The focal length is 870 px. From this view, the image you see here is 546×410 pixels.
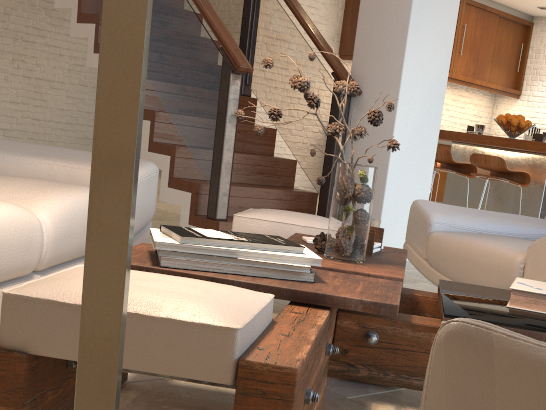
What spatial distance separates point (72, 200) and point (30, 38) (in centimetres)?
767

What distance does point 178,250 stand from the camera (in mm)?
2047

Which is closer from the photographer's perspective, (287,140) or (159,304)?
(159,304)

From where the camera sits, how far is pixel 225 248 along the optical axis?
2061 millimetres

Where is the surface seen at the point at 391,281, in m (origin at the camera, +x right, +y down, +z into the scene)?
(0.31, 0.20, 2.26)

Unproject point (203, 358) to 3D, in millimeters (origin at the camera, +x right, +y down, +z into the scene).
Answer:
(-115, 252, 1434)

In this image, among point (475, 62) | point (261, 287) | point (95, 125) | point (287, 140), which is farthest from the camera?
point (475, 62)

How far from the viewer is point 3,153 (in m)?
3.61

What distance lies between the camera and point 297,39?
6.14m

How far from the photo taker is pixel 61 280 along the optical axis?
1.57 meters

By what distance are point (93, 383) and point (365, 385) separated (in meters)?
2.38

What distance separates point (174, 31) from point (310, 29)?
92 cm

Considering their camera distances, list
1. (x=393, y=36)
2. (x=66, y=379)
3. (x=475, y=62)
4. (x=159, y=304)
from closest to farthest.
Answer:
(x=159, y=304), (x=66, y=379), (x=393, y=36), (x=475, y=62)

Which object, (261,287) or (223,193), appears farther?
(223,193)

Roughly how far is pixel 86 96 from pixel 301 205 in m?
5.44

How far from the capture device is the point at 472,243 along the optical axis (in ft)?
10.9

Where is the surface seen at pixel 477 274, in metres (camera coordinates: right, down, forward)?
(0.77, 0.26, 3.25)

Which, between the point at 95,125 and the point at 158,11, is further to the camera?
the point at 158,11

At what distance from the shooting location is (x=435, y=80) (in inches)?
224

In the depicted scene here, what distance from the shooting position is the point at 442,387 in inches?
40.6

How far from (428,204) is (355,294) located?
70.6 inches

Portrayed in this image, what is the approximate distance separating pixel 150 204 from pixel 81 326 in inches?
136

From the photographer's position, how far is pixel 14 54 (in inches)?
397
